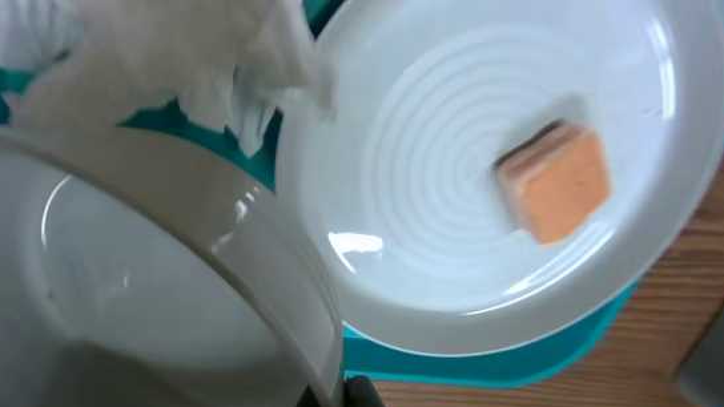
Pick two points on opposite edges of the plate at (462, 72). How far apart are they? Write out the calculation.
Actual size ≈ 18.6 cm
Edge pixels: (277, 178), (710, 178)
Size in pixels = 710 - 277 = 433 px
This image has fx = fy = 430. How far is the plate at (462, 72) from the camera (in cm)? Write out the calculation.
Distance from the camera = focal length · actual size / size in pixels = 430 · 18.6 / 433 = 18.5 cm
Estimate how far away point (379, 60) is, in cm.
16.0
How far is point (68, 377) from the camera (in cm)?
12.7
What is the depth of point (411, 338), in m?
0.213
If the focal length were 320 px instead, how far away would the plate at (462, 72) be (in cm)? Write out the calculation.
Distance from the camera = focal length · actual size / size in pixels = 320 · 18.6 / 433 = 13.7 cm
